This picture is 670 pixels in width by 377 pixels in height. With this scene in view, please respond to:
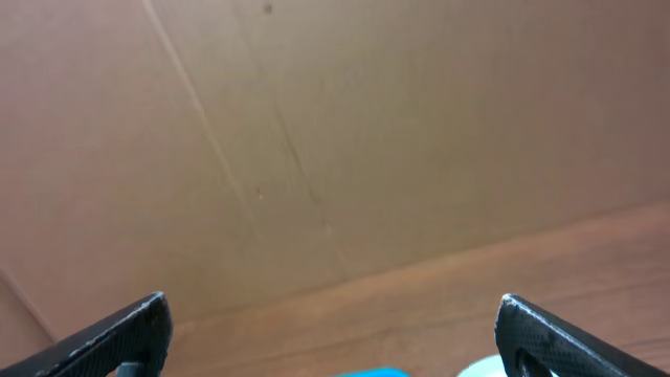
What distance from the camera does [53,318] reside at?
0.873 m

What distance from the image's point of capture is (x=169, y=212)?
70.8 centimetres

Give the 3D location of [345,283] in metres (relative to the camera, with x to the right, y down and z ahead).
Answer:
(0.029, 0.199, 0.703)

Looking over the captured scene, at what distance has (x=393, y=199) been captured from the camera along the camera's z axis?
63.2 centimetres

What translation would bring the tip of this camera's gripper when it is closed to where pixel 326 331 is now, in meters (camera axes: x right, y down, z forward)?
(-0.010, 0.218, 0.499)

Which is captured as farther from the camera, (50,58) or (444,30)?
(50,58)

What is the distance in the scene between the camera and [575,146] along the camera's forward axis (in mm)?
553

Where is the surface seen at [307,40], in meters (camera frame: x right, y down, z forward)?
(-0.040, -0.239, 0.552)

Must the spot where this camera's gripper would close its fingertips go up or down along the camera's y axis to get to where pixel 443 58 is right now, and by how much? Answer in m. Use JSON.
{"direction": "up", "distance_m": 0.237}

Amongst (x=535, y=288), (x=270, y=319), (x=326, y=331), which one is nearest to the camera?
(x=535, y=288)

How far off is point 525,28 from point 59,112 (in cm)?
84.0

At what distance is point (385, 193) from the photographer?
24.75 inches

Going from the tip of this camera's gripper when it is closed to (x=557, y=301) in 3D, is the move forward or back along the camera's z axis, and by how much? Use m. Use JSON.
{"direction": "forward", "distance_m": 0.377}

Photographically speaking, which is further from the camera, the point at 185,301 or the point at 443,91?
the point at 185,301

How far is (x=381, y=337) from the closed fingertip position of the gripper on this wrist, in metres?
0.490

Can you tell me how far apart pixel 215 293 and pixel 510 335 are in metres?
0.775

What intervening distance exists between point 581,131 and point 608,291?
249mm

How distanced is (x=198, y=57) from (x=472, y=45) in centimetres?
45.3

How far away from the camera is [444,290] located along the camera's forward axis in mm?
576

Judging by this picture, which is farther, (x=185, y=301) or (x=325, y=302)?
(x=185, y=301)

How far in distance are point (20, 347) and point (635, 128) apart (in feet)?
4.710

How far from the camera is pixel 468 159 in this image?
0.586 metres

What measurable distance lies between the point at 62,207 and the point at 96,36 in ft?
1.274

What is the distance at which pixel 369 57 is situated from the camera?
54.8 cm

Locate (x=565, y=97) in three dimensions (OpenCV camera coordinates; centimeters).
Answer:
(36.5, -13.9, 52.5)

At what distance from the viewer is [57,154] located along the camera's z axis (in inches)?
27.28

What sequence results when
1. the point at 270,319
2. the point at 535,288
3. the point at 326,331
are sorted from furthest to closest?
1. the point at 270,319
2. the point at 326,331
3. the point at 535,288
